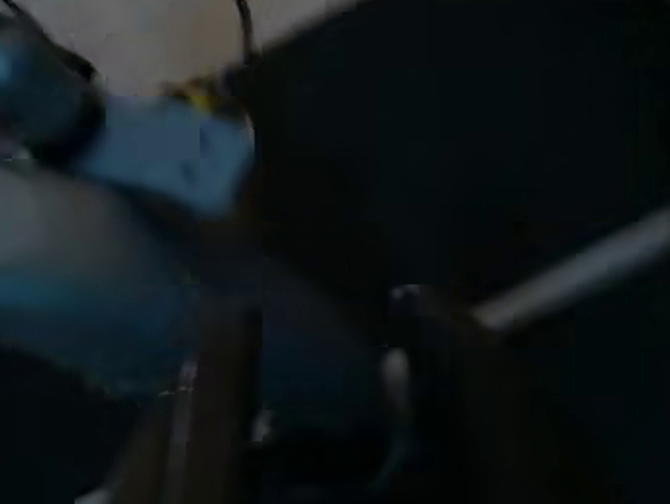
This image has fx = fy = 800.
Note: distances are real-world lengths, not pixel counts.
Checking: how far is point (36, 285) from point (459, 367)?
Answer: 29.4 cm
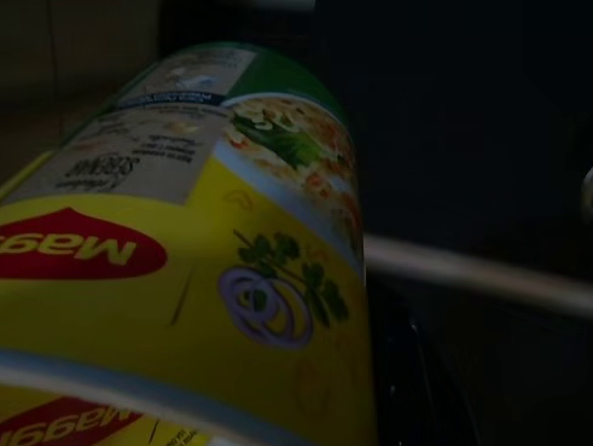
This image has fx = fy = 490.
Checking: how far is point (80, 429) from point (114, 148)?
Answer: 7.4 cm
